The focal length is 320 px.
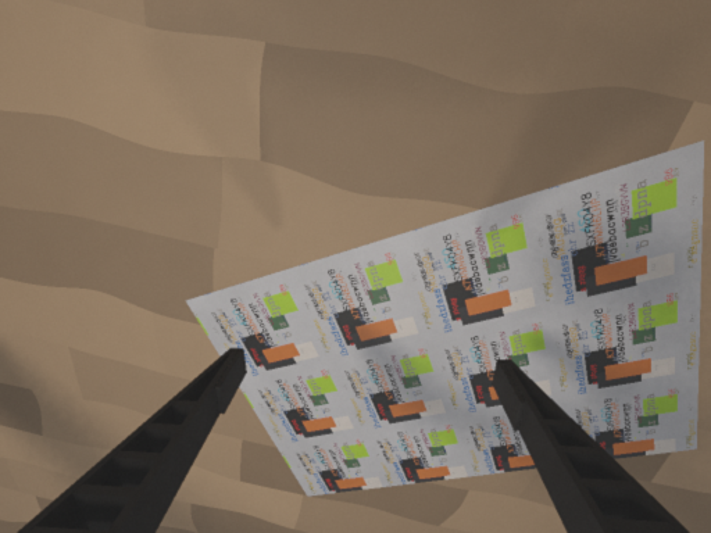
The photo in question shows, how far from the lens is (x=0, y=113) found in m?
0.182

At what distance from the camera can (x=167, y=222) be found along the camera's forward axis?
198mm

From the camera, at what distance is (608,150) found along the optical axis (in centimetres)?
15.6

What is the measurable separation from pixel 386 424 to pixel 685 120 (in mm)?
245

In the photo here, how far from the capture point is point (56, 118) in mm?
179

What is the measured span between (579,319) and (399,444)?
15.8cm

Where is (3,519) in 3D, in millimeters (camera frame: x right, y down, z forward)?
(-405, 292, 372)

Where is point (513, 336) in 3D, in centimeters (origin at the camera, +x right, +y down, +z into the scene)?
(9.9, 4.4, 20.2)

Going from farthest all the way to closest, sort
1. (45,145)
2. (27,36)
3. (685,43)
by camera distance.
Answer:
(45,145), (27,36), (685,43)

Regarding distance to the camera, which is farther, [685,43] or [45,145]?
[45,145]

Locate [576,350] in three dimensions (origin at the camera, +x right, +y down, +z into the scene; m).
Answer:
(0.138, 0.052, 0.201)

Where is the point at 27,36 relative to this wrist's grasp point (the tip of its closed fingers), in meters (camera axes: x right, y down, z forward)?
(-0.172, -0.156, 0.039)

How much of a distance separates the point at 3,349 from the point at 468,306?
358 mm

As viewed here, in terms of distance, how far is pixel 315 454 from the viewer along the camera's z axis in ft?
0.876

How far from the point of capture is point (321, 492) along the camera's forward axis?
11.27 inches

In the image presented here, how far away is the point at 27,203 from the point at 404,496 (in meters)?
0.350

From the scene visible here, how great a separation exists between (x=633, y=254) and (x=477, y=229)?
0.277ft

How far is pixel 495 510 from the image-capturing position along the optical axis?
27.0 cm

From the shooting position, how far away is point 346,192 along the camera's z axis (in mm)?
178

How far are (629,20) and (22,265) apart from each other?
1.215 feet

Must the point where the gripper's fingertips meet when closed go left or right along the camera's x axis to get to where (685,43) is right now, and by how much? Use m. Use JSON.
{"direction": "right", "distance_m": 0.135}

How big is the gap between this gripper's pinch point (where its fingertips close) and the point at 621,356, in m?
0.176

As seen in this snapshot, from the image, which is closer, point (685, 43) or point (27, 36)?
point (685, 43)

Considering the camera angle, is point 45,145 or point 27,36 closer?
point 27,36

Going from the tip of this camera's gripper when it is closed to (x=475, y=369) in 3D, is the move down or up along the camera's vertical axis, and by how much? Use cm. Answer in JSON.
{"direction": "down", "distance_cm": 3.0}

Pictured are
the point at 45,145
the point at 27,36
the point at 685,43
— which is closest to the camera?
the point at 685,43

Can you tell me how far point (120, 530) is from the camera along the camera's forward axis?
0.219 ft
